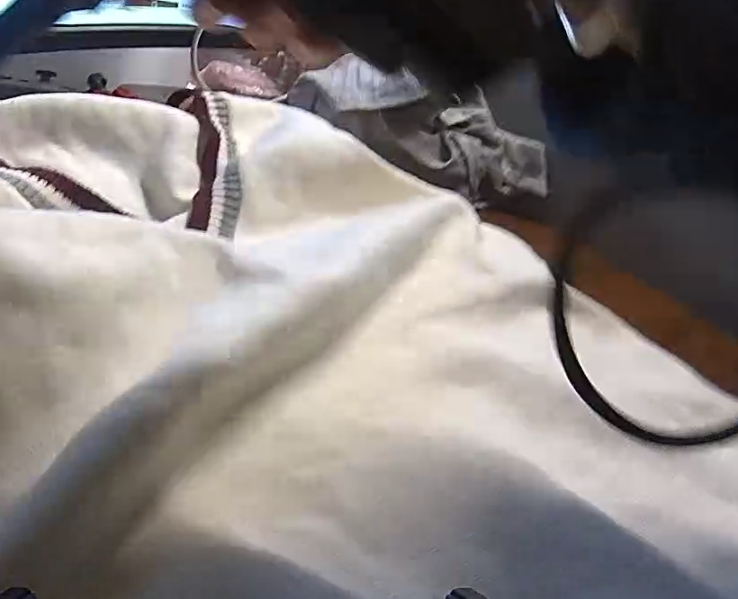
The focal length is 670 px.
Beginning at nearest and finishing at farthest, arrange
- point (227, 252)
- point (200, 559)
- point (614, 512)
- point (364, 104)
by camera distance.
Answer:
point (200, 559) → point (614, 512) → point (227, 252) → point (364, 104)

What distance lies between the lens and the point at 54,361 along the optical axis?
20.0 centimetres

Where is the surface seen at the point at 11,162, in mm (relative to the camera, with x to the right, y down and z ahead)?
(-192, -85, 331)

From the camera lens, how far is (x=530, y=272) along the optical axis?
39.9 cm

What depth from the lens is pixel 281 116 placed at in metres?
0.434

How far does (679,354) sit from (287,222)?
0.267 m

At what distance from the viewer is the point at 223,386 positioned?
0.216 m

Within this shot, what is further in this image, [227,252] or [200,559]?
[227,252]

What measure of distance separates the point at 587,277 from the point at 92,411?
389 millimetres

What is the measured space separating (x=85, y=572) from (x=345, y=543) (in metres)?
0.075

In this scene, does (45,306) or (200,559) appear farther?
(45,306)

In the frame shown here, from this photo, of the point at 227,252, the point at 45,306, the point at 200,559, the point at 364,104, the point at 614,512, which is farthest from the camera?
the point at 364,104

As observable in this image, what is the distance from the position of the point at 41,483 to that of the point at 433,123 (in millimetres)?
391

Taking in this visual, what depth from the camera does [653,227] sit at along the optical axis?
20.46 inches

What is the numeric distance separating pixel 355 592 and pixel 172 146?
11.59 inches

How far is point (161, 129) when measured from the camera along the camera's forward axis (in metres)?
0.386

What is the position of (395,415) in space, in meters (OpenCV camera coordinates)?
(0.010, 0.043, 0.251)

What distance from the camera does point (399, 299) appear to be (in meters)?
0.344

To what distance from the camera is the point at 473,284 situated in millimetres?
378

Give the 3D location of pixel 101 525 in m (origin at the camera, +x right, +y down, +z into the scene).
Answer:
(-0.075, 0.062, 0.170)

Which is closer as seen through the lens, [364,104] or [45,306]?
[45,306]

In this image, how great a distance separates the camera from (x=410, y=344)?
1.010 ft

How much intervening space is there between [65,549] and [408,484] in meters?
0.110
